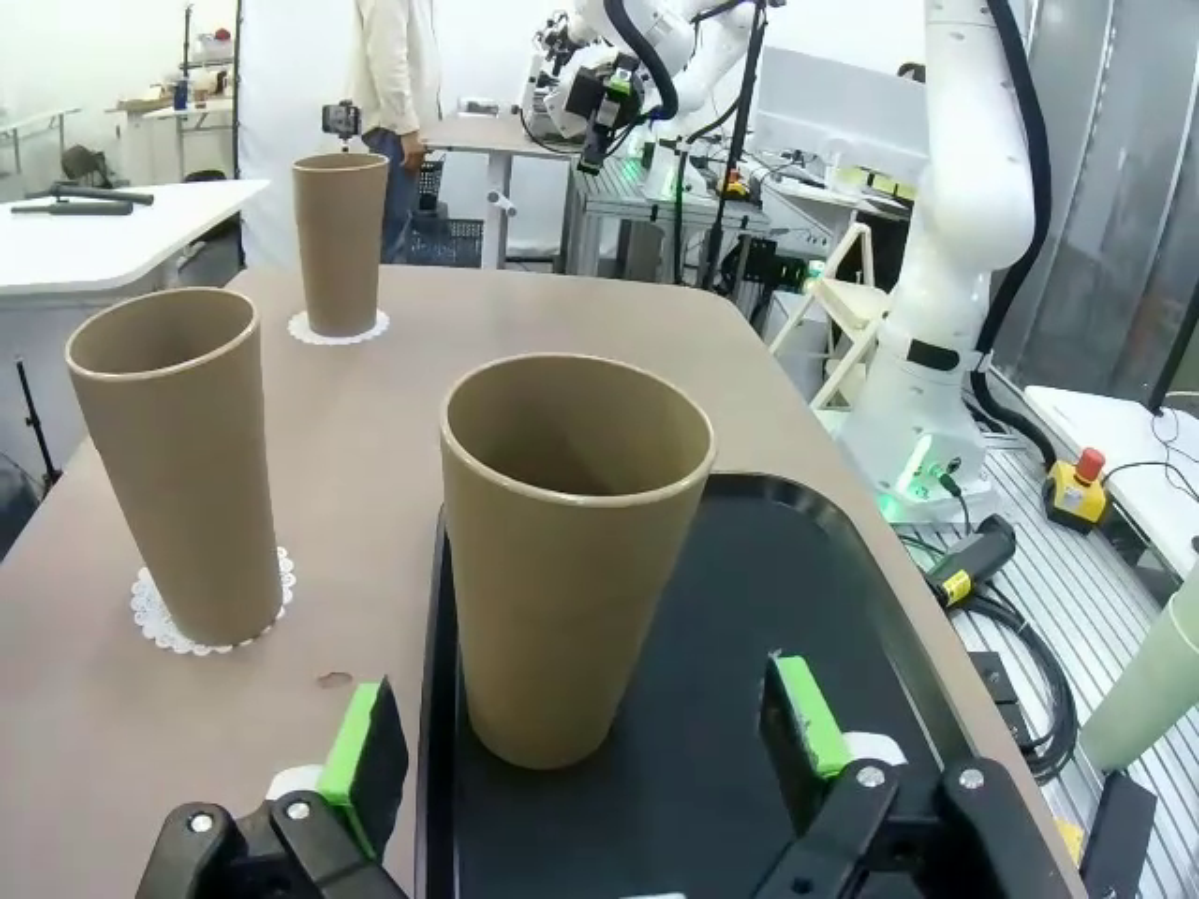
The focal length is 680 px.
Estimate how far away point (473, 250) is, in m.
2.551
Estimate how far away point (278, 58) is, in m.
2.414
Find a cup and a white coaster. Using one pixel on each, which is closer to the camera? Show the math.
Cup: at (576, 459), depth ~ 25.8 cm
White coaster: at (152, 617), depth ~ 30.1 cm
Compare the depths: 25.8 < 30.1
Closer to the camera: cup
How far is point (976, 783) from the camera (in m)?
0.090
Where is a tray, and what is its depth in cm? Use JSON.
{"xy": [671, 810], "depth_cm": 25.7}
